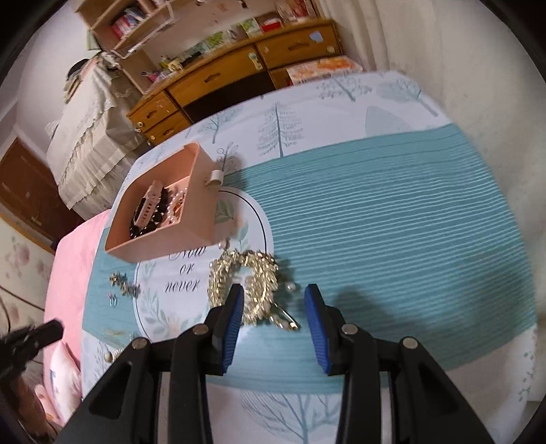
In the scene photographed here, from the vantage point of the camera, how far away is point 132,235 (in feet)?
0.86

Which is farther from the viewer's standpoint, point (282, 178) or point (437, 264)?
point (282, 178)

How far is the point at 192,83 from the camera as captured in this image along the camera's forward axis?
75.6cm

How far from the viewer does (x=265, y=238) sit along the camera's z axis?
0.19 metres

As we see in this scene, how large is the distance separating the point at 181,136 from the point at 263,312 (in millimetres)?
404

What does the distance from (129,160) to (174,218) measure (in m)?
1.24

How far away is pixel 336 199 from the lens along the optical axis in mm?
177

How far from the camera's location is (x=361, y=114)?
0.708 feet

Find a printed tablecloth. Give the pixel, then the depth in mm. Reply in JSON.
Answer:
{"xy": [392, 222], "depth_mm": 148}

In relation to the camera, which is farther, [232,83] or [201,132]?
[232,83]

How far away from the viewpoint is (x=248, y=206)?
21.2 centimetres

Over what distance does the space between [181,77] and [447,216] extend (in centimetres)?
111.4

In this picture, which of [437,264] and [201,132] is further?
[201,132]

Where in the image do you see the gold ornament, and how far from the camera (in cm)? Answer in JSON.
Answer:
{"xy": [256, 275], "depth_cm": 15.9}

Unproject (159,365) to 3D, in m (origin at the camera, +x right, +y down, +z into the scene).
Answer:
(-0.047, 0.053, 0.063)

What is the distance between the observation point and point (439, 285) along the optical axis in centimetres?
11.3

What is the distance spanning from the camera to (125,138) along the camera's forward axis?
971 millimetres

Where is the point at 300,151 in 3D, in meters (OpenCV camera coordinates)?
(0.030, -0.094, 0.221)

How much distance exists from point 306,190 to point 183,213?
0.12 metres
